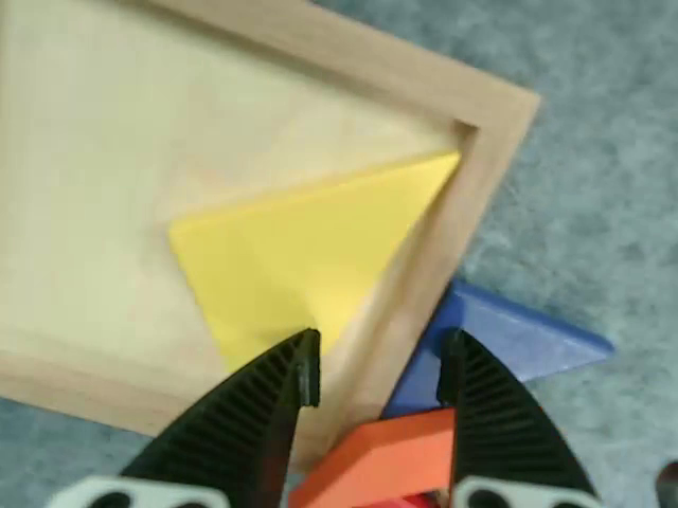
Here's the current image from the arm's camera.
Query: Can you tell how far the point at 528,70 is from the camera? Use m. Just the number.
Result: 0.104
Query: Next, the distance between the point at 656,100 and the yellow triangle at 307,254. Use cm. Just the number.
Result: 8.5
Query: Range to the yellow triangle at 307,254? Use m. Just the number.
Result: 0.113
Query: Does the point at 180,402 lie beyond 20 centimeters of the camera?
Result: no
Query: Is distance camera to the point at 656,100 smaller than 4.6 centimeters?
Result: no
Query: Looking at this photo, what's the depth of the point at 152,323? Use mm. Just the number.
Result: 131
